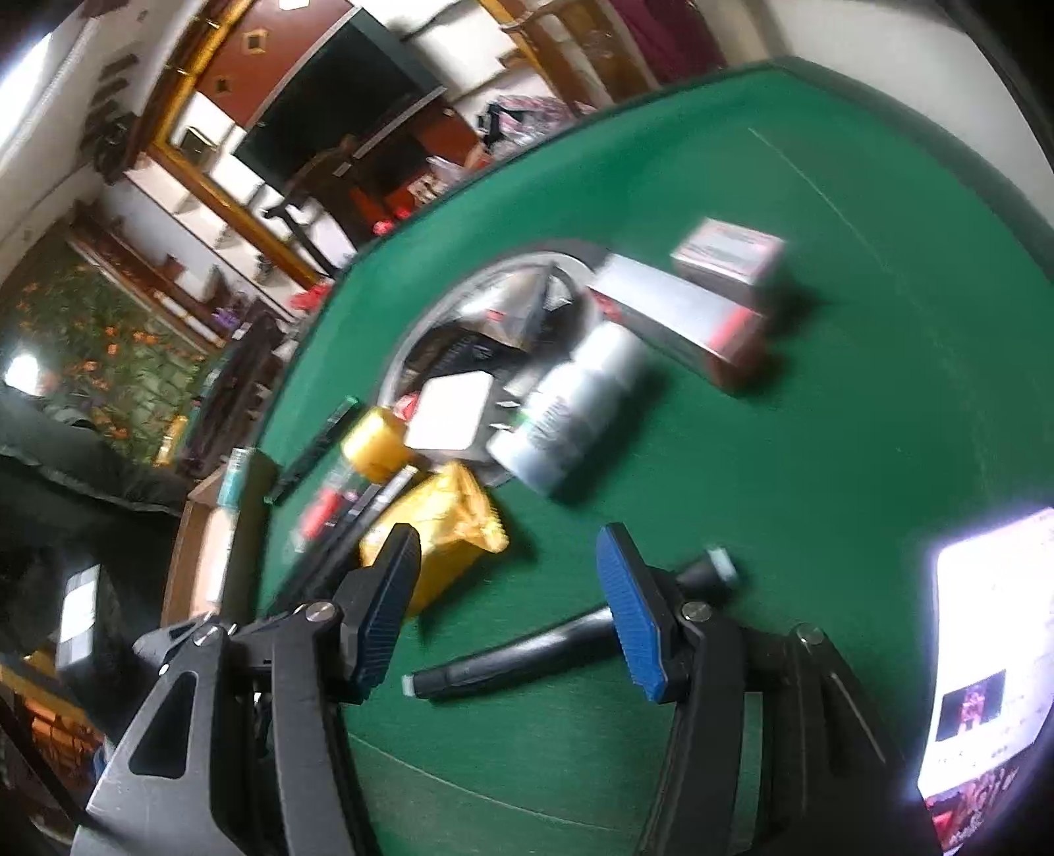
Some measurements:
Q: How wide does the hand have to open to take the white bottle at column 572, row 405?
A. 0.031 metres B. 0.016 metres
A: A
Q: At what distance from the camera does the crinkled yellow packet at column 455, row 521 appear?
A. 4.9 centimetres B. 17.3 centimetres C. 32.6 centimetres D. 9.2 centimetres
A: B
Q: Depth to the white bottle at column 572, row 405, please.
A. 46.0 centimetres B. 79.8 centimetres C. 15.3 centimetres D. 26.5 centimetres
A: C
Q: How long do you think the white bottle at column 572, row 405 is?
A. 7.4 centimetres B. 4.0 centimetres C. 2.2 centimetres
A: A
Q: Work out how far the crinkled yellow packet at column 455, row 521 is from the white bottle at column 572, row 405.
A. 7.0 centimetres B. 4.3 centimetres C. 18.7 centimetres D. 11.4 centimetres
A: A
